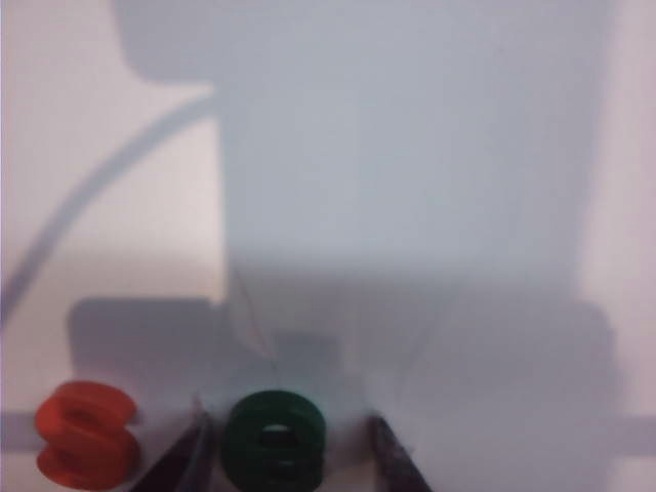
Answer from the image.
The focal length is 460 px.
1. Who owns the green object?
The photo can't show who owns the green object.
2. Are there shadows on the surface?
Yes, there are.
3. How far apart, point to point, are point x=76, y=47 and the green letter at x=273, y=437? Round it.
8 centimeters
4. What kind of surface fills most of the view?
It is a plain, pale surface with grey shadows across it.
